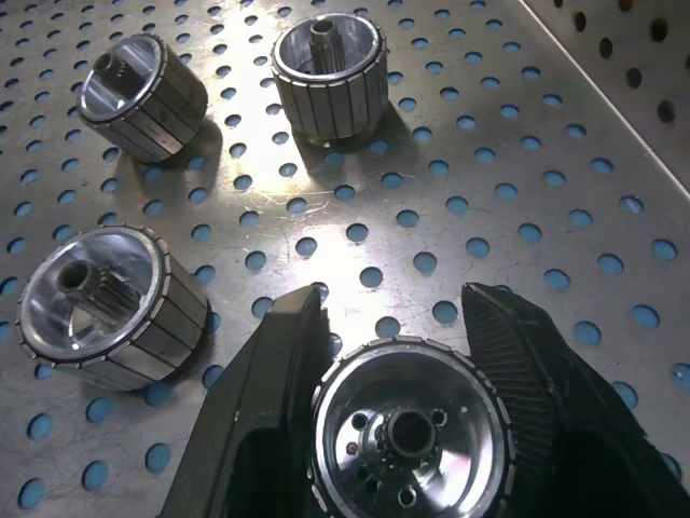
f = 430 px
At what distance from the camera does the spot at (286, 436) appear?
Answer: approx. 6.4cm
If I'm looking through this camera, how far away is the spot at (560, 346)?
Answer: approx. 7.6cm
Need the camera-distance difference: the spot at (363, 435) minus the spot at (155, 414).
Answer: approx. -3.0cm
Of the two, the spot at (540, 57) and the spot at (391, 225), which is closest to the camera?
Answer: the spot at (391, 225)
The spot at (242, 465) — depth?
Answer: approx. 6.1cm
